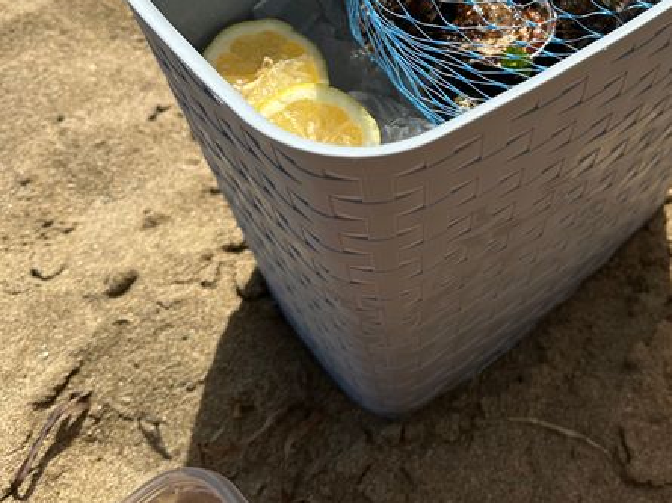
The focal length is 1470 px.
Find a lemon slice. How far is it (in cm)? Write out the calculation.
Pixel: (265, 59)
Endpoints: (204, 52), (326, 67)
Size in the image = sqrt((326 - 204)^2 + (67 - 52)^2) = 123 px
Real size ≈ 5.5 cm
Depth = focal length * real size / size in the image = 1470 * 5.5 / 123 = 65.7 cm
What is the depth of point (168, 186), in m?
0.769
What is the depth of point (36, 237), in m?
0.745
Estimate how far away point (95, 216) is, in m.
0.755
